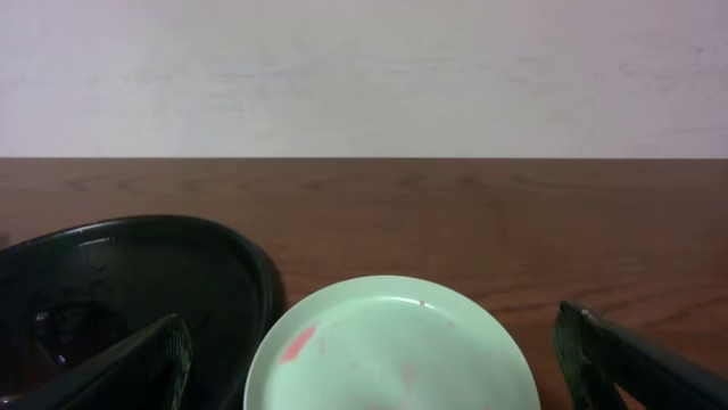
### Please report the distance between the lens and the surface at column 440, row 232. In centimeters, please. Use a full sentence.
By my estimate, the surface at column 440, row 232 is 43.2 centimetres from the camera.

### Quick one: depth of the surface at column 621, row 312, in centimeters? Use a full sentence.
In camera coordinates, the surface at column 621, row 312 has a depth of 31.9 centimetres.

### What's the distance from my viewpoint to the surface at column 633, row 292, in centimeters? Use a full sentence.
The camera depth at the surface at column 633, row 292 is 34.1 centimetres.

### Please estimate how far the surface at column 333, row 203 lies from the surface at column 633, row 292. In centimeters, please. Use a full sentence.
The segment joining the surface at column 333, row 203 and the surface at column 633, row 292 has a length of 34.1 centimetres.

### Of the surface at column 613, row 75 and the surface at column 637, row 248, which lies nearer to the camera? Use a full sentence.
Between the surface at column 637, row 248 and the surface at column 613, row 75, the nearer to the camera turns out to be the surface at column 637, row 248.

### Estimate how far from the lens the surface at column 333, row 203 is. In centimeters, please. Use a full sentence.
The range from the camera to the surface at column 333, row 203 is 49.9 centimetres.

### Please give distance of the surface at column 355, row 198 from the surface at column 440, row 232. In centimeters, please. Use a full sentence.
The vector from the surface at column 355, row 198 to the surface at column 440, row 232 has a length of 13.2 centimetres.

